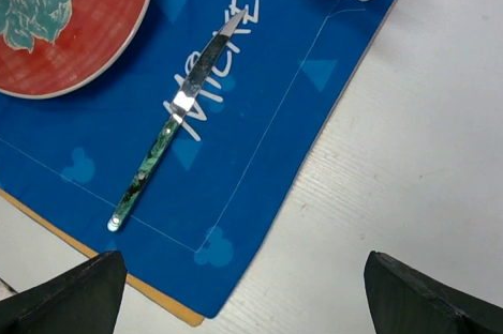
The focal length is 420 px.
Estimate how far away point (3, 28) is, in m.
0.419
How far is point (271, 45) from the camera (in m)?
0.373
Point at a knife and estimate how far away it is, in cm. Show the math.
Location: (182, 104)
Edge pixels: (110, 230), (230, 18)
Size in the image = sqrt((230 - 110)^2 + (230 - 18)^2) = 244 px
Actual size: about 22.2 cm
Distance = focal length * actual size / size in the image = 420 * 22.2 / 244 = 38.2 cm
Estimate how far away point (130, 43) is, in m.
0.400
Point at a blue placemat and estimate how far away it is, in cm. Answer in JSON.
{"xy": [65, 155], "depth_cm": 40.4}
